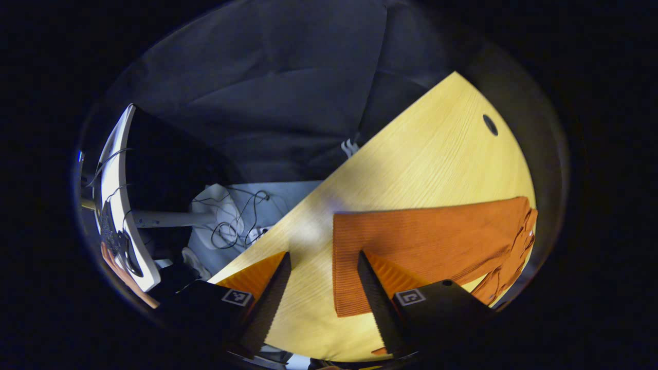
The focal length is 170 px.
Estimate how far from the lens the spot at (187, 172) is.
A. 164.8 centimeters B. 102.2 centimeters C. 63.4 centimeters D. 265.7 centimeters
C.
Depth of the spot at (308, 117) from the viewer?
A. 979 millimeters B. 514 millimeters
B.
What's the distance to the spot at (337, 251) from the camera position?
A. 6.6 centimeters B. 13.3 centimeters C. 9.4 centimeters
B.
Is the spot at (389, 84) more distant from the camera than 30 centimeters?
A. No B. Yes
B.
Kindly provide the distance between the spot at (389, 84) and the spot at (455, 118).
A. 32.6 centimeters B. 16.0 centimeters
A.
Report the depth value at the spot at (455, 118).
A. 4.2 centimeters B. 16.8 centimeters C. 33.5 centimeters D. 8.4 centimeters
B.
